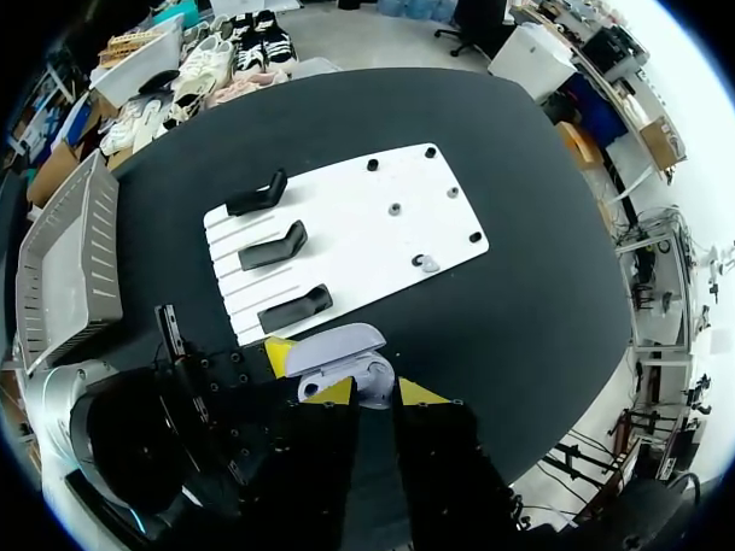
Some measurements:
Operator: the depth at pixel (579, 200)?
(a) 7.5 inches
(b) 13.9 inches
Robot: (b)
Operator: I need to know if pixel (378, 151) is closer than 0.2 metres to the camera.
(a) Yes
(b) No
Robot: (b)
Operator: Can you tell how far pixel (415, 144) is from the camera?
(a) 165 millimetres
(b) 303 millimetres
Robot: (b)
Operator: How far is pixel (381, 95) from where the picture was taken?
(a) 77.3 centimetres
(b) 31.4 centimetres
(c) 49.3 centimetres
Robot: (b)
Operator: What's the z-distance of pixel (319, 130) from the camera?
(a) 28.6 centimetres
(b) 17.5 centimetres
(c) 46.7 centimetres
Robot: (a)
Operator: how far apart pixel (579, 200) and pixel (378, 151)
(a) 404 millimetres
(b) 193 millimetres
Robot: (a)
